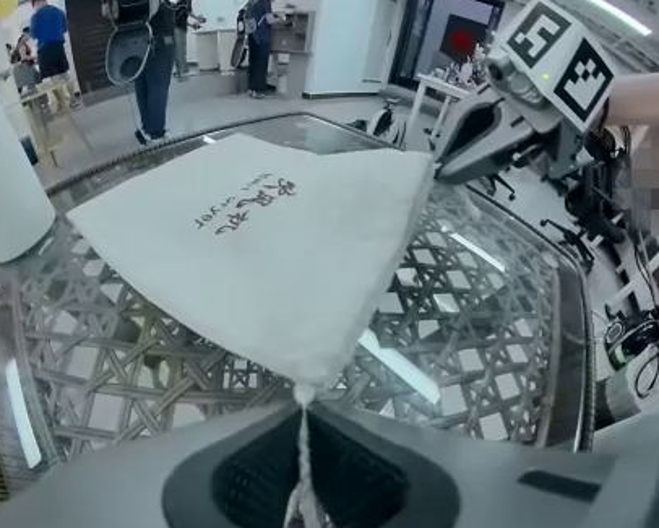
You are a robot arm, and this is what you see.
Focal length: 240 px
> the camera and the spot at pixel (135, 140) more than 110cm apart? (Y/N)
Y
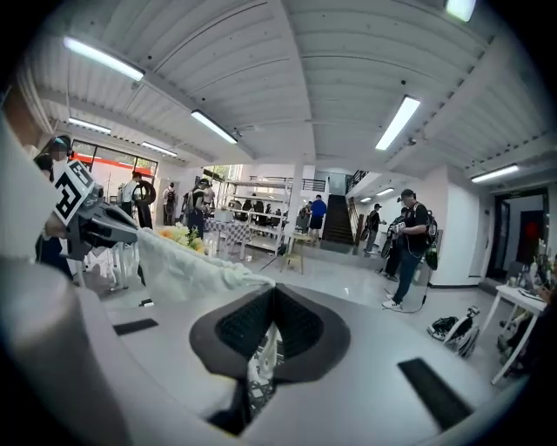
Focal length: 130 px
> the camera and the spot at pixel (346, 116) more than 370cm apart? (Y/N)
N
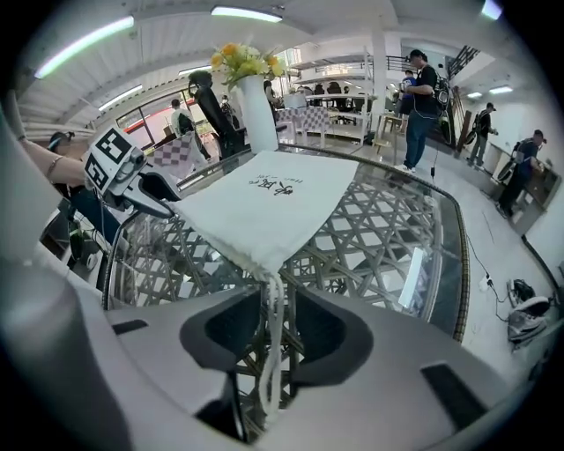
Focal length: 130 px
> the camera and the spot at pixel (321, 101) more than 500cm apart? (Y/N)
N
